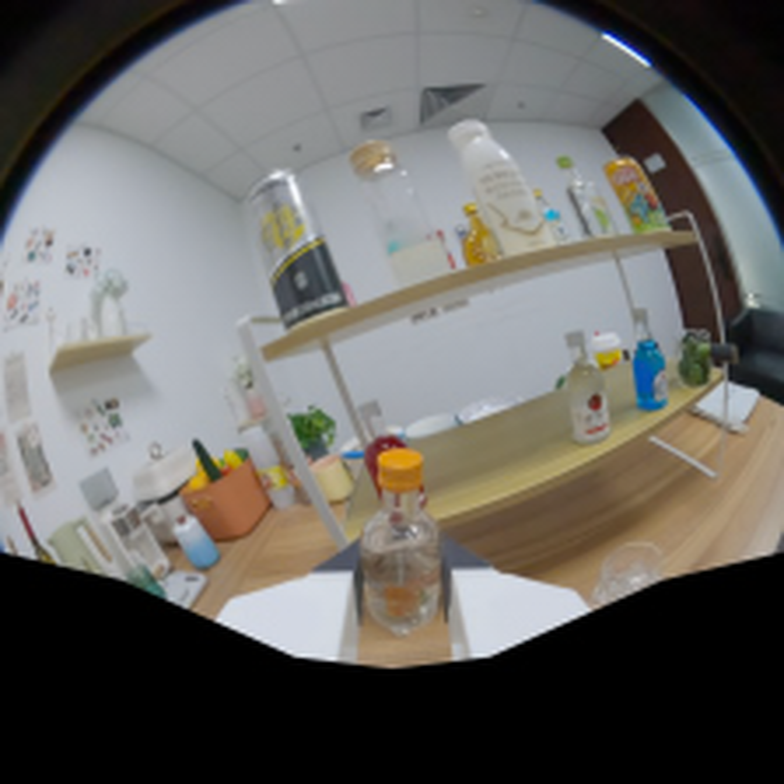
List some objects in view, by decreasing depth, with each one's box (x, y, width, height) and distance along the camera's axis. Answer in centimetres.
green plant: [290, 406, 46, 42], 143.0 cm
white bottle: [242, 424, 52, 84], 68.5 cm
orange basket: [178, 458, 92, 84], 59.3 cm
blue bottle: [175, 514, 45, 56], 48.1 cm
glass bottle with cork: [462, 203, 38, 63], 30.4 cm
red bottle: [364, 416, 63, 88], 24.4 cm
glass bottle with cork: [567, 332, 42, 112], 21.7 cm
glass bottle with cork: [350, 140, 102, 147], 21.0 cm
black and silver can: [248, 168, 98, 161], 19.8 cm
white bottle: [448, 119, 108, 137], 19.6 cm

